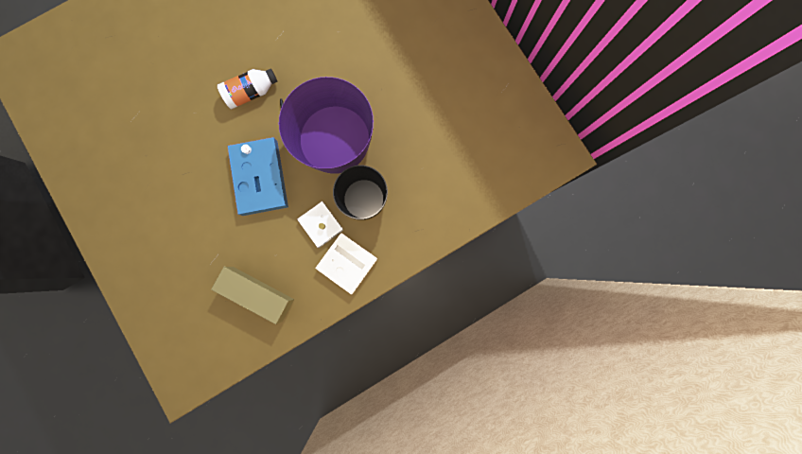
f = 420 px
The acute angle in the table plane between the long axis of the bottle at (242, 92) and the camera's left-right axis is 25 deg.
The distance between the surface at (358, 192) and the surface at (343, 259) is 15 cm.
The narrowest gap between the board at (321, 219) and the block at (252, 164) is 4 cm.
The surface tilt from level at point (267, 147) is 0 deg.
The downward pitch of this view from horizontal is 84 deg.
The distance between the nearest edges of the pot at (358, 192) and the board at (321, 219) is 3 cm.
